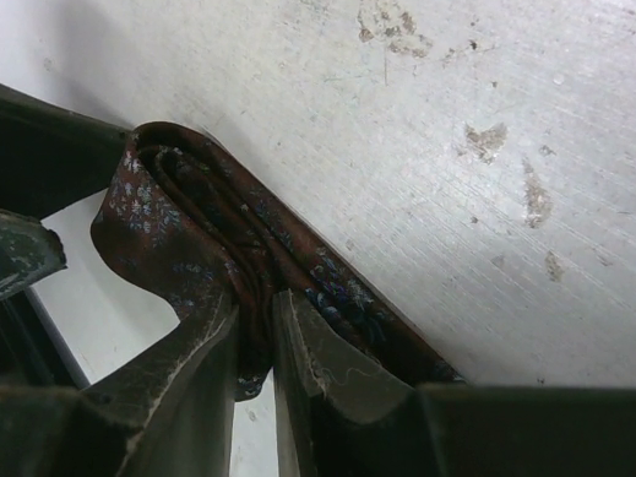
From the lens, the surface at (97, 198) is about 23.5 centimetres away.
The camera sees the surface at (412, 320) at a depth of 13.5 centimetres.
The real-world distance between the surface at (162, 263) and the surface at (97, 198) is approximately 9.7 centimetres.
